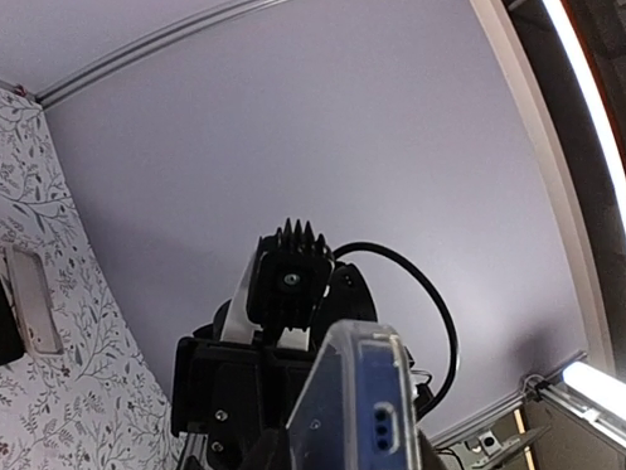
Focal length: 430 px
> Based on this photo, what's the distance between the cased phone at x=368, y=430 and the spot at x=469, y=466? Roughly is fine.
96 cm
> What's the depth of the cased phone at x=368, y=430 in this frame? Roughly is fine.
7 cm
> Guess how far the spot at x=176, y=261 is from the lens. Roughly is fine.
80 cm
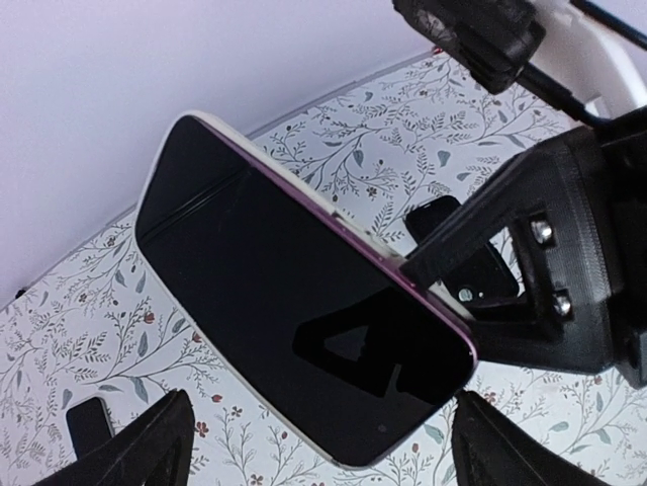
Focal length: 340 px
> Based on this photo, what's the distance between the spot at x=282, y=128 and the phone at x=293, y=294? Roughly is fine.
44 cm
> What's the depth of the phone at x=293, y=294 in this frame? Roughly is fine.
11 cm
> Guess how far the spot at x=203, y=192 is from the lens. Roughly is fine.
13 cm
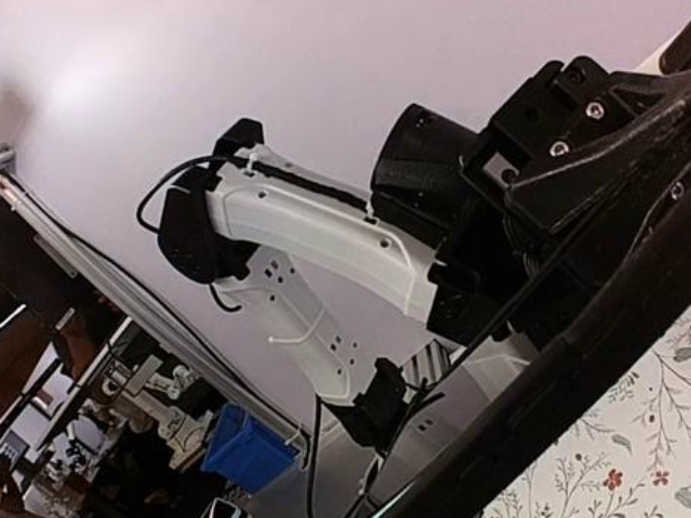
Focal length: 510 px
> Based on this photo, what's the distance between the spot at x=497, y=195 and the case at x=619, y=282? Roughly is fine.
13 cm
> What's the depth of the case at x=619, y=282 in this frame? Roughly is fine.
6 cm
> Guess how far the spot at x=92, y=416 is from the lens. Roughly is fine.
336 cm
